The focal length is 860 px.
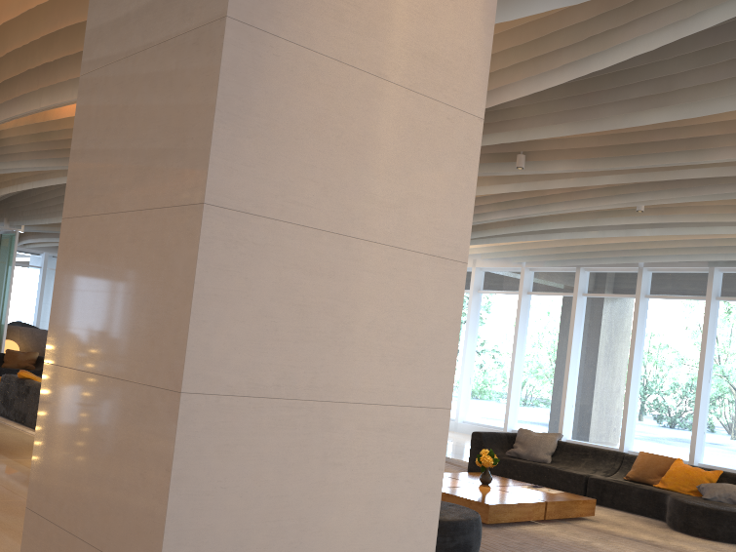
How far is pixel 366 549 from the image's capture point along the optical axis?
335 centimetres

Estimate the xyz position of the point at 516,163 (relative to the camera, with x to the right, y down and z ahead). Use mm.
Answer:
(1521, -1153, 8875)

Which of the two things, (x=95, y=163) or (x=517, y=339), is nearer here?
(x=95, y=163)

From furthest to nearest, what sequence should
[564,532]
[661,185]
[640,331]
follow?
[640,331], [661,185], [564,532]

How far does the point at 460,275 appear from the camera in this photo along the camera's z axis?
366cm

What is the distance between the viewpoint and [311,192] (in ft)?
10.4

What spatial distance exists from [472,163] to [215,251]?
4.19ft

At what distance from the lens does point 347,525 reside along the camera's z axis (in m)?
3.29

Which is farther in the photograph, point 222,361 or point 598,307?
point 598,307

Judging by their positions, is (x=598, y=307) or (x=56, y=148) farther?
(x=598, y=307)

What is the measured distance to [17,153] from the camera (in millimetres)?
12818

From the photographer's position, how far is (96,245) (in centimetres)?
356

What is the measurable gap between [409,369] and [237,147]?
1121 mm

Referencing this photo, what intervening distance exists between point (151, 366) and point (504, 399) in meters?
14.9

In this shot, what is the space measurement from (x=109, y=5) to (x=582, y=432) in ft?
44.5

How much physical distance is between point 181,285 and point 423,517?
1.42 meters

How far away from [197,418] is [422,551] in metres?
1.22

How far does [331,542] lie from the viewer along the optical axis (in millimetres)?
3245

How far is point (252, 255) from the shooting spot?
9.95 ft

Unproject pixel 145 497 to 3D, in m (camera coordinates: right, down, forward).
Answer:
(-0.75, 0.75, 2.95)

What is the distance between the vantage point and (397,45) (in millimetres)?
3437

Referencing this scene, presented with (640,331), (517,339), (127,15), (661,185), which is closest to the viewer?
(127,15)

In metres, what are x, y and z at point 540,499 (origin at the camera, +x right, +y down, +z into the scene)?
(1.65, 2.15, 8.07)
